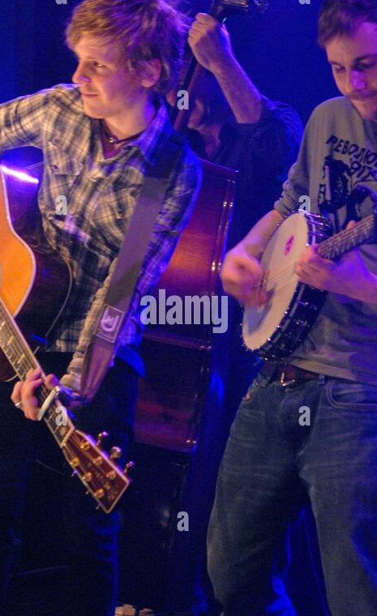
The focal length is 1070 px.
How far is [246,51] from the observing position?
487 centimetres

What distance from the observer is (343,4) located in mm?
2754

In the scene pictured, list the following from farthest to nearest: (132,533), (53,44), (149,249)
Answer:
(53,44) → (132,533) → (149,249)

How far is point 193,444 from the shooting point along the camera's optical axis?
375cm

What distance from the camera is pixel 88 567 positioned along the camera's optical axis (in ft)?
9.80

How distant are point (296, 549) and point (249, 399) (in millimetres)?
1720

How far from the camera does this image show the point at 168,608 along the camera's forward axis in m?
3.77

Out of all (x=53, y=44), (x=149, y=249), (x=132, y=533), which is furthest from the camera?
(x=53, y=44)

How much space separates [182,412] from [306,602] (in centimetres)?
117

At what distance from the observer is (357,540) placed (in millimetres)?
2558

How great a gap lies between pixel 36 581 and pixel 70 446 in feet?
6.81

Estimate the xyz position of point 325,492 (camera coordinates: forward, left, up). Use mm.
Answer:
(2638, -338, -455)

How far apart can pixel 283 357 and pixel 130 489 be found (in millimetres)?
1133

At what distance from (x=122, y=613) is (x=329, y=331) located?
2.00m

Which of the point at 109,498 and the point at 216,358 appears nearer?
the point at 109,498

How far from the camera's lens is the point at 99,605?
299 centimetres

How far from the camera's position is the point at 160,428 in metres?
3.75

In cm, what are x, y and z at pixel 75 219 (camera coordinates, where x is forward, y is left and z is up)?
(312, 33, 26)

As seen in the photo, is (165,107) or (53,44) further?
(53,44)

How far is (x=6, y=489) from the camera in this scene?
9.96ft

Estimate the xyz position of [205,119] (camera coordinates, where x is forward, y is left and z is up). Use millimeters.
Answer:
(4215, -66, 733)

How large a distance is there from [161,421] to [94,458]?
1081 millimetres

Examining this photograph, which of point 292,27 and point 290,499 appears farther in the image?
point 292,27
